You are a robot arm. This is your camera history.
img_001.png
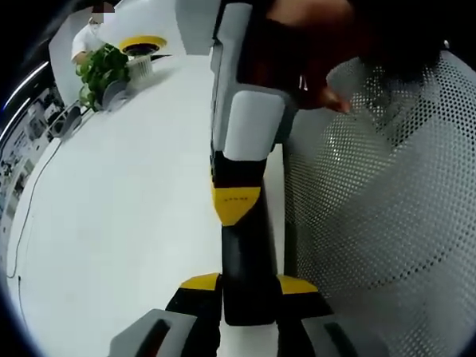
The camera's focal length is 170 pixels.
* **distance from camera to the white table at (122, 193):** 0.173 m
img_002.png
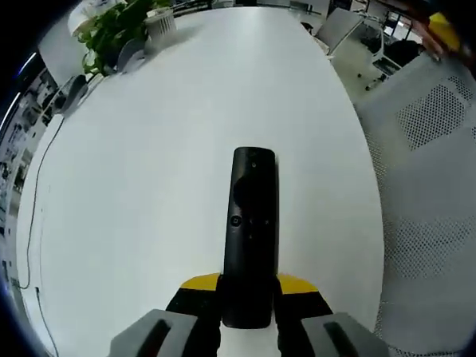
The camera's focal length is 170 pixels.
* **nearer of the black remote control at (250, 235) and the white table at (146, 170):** the black remote control
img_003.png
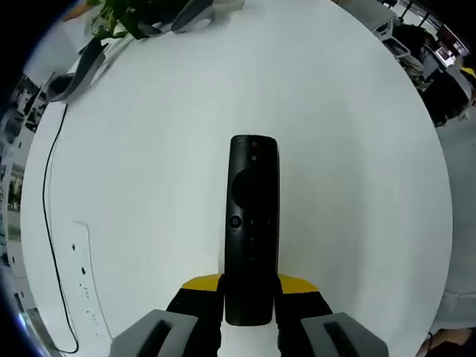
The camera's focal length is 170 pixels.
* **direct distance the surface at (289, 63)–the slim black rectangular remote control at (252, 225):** 0.203 m
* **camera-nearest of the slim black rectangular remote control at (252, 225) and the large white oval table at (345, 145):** the slim black rectangular remote control
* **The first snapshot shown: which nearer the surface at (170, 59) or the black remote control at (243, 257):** the black remote control at (243, 257)
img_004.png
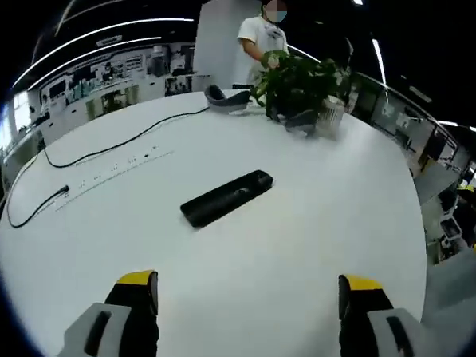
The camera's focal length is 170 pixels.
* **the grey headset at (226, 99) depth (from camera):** 0.529 m
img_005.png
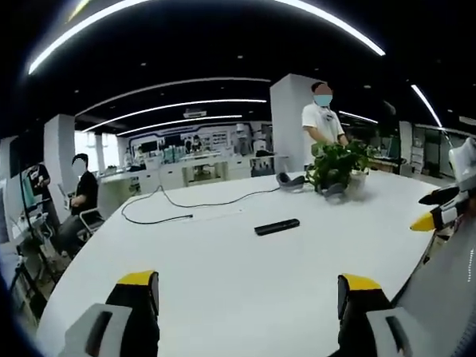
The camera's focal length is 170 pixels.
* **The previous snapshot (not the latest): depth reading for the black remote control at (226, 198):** 0.235 m
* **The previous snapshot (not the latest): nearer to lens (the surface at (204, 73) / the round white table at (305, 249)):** the round white table at (305, 249)
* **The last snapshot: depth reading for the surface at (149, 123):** 4.327 m
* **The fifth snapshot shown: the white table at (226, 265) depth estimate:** 0.354 m
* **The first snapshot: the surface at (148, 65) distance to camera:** 0.422 m
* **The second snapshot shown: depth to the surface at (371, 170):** 0.144 m
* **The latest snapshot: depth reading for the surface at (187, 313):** 0.218 m
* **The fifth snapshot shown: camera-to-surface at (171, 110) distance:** 4.267 m
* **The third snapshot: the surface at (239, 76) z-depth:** 0.171 m
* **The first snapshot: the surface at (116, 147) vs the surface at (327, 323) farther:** the surface at (116, 147)
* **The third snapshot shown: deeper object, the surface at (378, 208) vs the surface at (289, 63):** the surface at (289, 63)
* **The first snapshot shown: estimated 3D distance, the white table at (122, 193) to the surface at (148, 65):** 0.507 m
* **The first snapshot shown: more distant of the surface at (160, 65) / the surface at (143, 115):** the surface at (160, 65)
